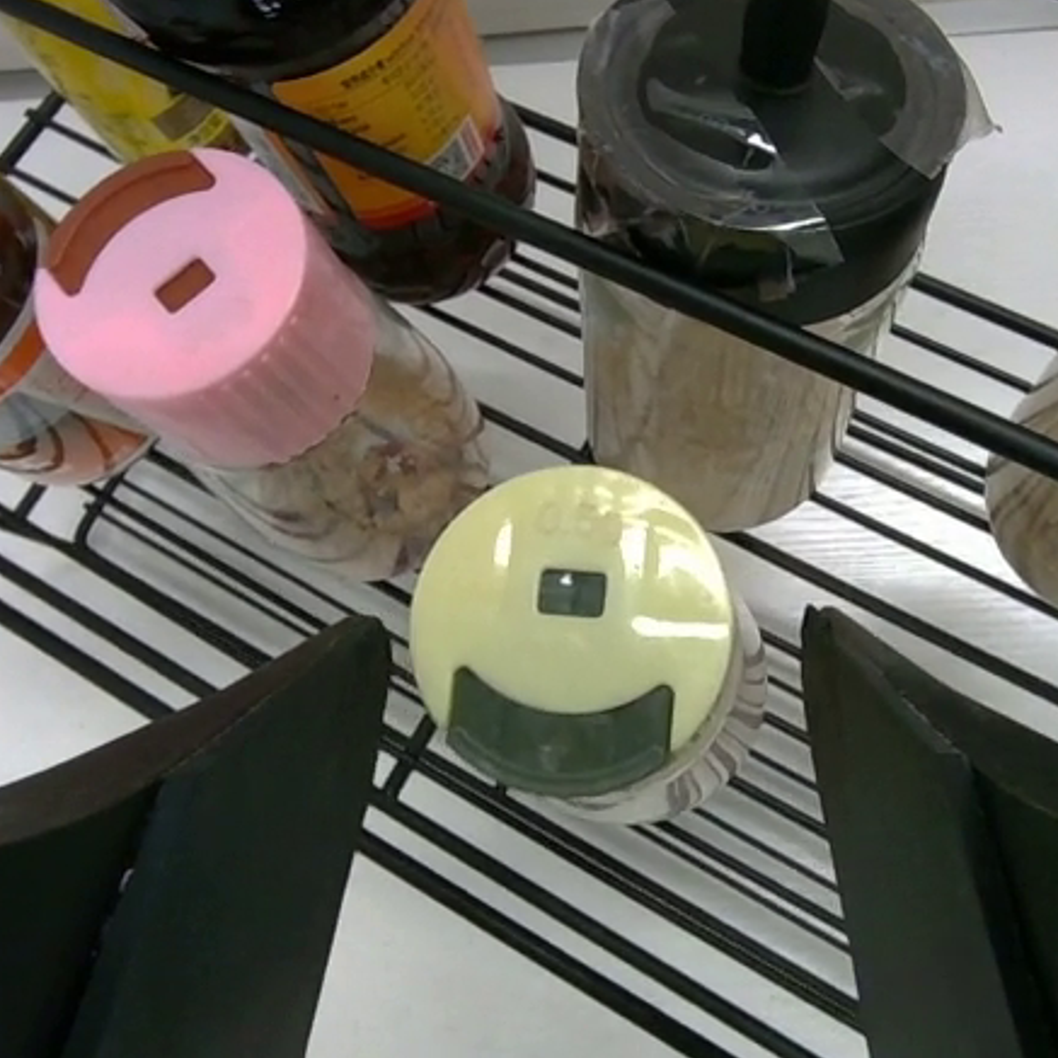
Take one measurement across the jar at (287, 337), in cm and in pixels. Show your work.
Real span ≈ 4.3 cm
Endpoints: (186, 456), (345, 270)
Apparent span = √((345 - 186)² + (456 - 270)²) = 245 px
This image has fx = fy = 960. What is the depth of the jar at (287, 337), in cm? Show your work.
Depth = focal length · real span / apparent span = 960 · 4.3 / 245 = 16.8 cm
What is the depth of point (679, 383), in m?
0.190
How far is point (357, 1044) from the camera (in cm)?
35.2
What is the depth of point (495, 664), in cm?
13.2
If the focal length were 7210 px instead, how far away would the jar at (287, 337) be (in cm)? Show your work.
Depth = focal length · real span / apparent span = 7210 · 4.3 / 245 = 126.5 cm
